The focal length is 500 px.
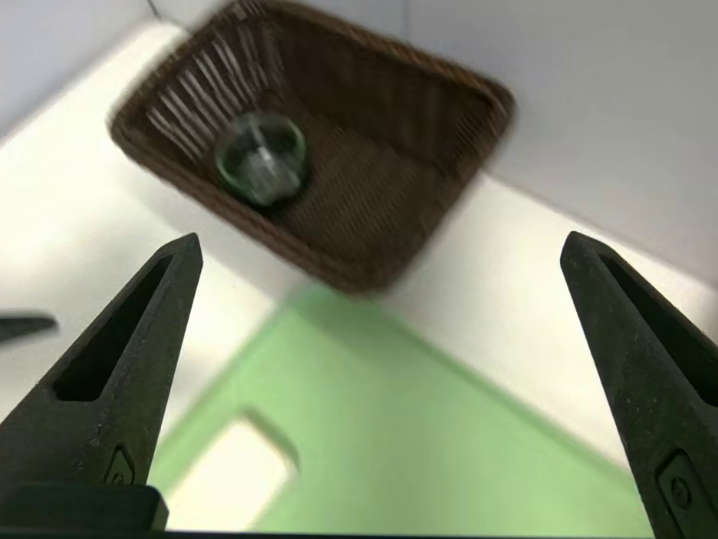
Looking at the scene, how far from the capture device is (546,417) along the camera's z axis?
1.183 feet

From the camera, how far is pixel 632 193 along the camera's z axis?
14.87 inches

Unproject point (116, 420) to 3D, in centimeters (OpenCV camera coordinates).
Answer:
(-3.5, 2.2, 7.0)

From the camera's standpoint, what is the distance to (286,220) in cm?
45.4

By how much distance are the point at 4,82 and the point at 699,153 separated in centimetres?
67.5

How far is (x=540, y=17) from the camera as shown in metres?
0.321

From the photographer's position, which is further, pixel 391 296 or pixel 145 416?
pixel 391 296

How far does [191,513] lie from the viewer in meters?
0.327

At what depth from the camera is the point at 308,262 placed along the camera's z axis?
33.2 cm

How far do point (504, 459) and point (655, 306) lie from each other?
0.288 meters

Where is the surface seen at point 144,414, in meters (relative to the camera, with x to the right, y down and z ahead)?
(-0.036, 0.024, 0.081)

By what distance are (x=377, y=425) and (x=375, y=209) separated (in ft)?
0.623

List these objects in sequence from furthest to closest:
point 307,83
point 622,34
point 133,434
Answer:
point 307,83, point 622,34, point 133,434

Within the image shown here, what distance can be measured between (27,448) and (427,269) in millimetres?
385

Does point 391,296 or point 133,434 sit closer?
point 133,434

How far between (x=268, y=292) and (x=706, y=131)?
33.0 cm

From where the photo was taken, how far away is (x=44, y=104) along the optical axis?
1.957 feet

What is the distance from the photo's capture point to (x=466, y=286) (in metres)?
0.420

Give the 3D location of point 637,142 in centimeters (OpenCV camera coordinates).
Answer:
(18.7, -8.6, 34.2)

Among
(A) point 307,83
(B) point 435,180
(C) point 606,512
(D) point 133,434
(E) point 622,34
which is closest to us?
(D) point 133,434

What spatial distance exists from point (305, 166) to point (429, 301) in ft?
0.546

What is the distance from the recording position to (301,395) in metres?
0.385

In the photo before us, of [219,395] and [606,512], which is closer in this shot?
[606,512]
